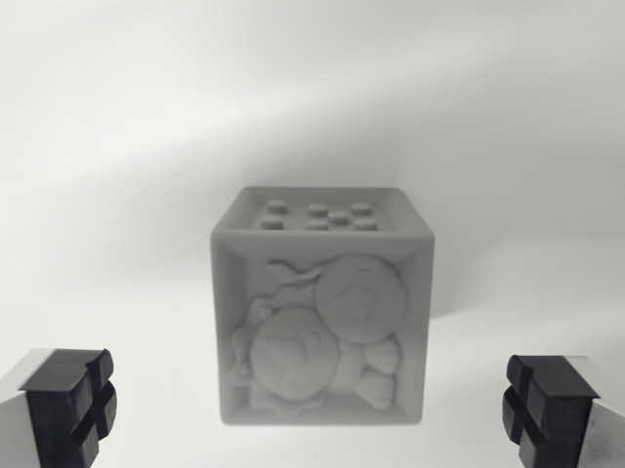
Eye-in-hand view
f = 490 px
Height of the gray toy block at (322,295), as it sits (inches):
2.2
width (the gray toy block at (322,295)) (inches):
2.1
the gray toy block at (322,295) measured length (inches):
3.0
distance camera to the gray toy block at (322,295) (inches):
4.9
